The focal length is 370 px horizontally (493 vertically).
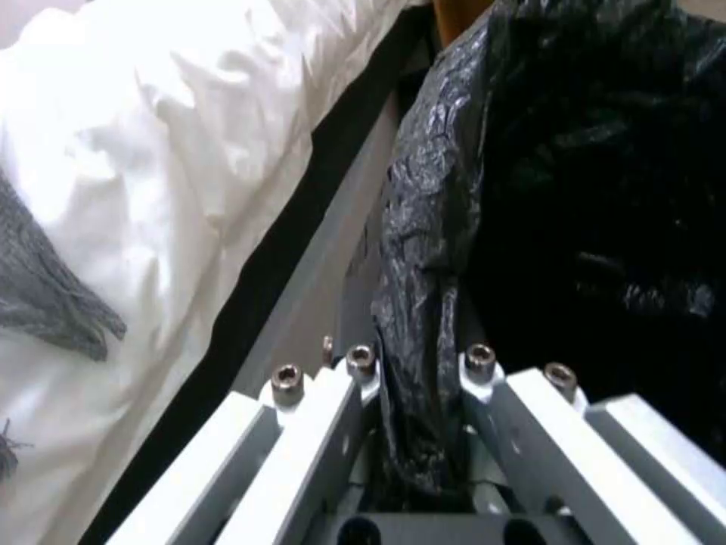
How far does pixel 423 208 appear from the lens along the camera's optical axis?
104mm

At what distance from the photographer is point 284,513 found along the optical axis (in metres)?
0.061

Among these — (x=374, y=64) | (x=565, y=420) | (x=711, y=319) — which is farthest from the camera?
(x=374, y=64)

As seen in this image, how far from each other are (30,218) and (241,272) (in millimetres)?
240

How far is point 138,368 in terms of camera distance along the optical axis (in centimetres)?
35.4

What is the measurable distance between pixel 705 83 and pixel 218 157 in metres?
0.428

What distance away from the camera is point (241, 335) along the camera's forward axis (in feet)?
1.680

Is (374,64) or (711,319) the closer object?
(711,319)

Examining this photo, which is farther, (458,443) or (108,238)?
(108,238)

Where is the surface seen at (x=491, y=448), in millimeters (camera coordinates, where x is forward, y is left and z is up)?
(91, -32, -33)

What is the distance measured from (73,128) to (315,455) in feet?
1.220

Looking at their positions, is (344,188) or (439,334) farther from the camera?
(344,188)

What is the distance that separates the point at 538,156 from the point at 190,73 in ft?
1.271

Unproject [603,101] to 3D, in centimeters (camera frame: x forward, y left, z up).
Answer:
(15.9, -10.5, 5.6)

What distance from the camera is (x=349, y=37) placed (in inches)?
28.35

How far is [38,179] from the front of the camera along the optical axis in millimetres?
295

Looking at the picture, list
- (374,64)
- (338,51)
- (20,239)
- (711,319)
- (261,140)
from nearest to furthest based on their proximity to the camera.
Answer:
(711,319) → (20,239) → (261,140) → (338,51) → (374,64)

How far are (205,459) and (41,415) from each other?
317mm

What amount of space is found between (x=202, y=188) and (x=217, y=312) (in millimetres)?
113

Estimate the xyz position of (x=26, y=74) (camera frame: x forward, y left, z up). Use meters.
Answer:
(0.308, 0.284, 0.125)

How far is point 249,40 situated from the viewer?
19.18 inches

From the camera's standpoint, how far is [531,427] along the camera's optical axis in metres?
0.075

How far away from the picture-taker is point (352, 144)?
816 mm
